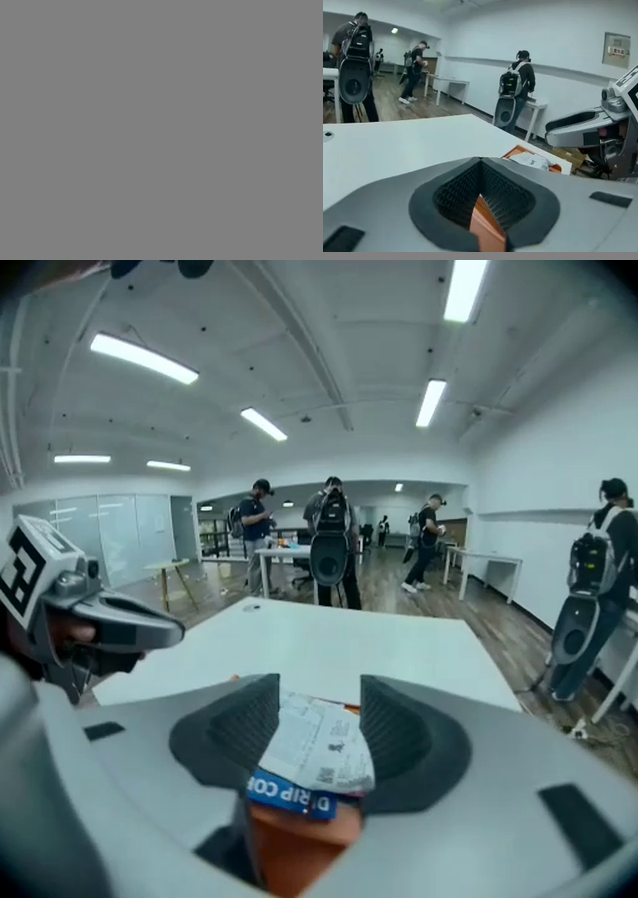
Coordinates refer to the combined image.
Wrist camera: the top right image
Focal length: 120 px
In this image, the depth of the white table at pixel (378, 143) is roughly 0.32 m.
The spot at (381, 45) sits 3.69 m from the camera.
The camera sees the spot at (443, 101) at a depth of 3.54 m.
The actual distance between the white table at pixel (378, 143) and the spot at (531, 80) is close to 1.98 m.
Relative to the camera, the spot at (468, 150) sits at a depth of 0.43 m.
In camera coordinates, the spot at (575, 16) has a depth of 1.35 m.
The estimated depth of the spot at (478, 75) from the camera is 3.21 m.
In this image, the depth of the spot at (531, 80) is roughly 1.78 m.
